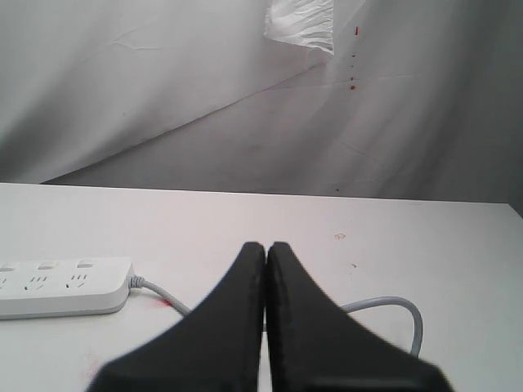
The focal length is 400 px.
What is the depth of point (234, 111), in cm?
92.7
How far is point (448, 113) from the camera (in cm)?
89.1
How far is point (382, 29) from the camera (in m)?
0.833
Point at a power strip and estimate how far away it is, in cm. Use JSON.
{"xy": [77, 286], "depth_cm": 42.1}
